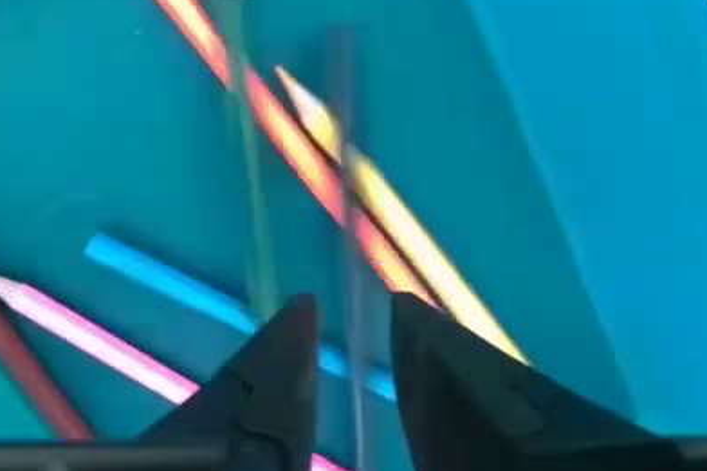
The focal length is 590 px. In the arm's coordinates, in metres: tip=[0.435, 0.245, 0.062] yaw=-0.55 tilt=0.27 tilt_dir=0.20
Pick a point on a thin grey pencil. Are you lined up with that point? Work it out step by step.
Thin grey pencil: at (347, 215)
Where the gripper would land: (301, 257)
Offset right in the image ≈ 0.011 m
Offset up in the image ≈ 0.013 m
Image right, in the arm's axes = (cos(yaw), sin(yaw)) = (cos(-0.55), sin(-0.55)) = (0.853, -0.523)
Image up, in the arm's axes = (-sin(yaw), cos(yaw)) = (0.523, 0.853)
Move = offset right · image right + offset up · image up = 0.011 · (0.853, -0.523) + 0.013 · (0.523, 0.853) = (0.016, 0.005) m
New position = tip + move = (0.435, 0.245) + (0.016, 0.005) = (0.451, 0.250) m
Length of the move = √(0.016² + 0.005²) = 0.017 m
Lined up (within 0.02 m)? 0.017 < 0.02, so yes
